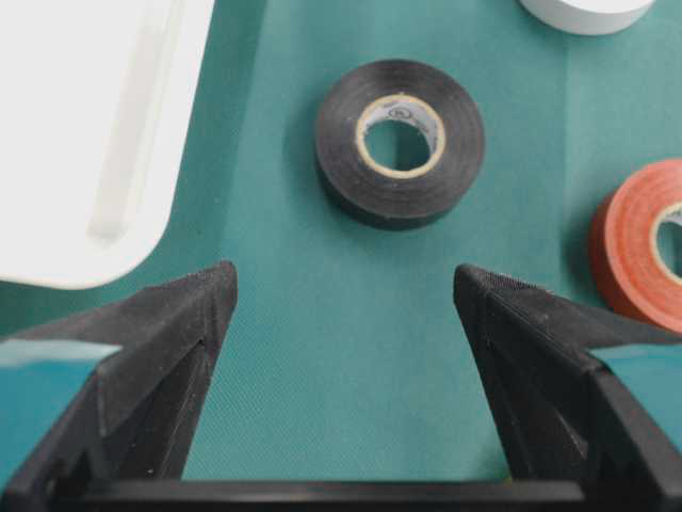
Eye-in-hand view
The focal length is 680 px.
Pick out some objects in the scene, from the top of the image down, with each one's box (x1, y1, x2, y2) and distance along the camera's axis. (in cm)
white plastic tray: [0, 0, 213, 289], 29.1 cm
black tape roll: [315, 60, 485, 228], 28.1 cm
red tape roll: [589, 159, 682, 333], 26.8 cm

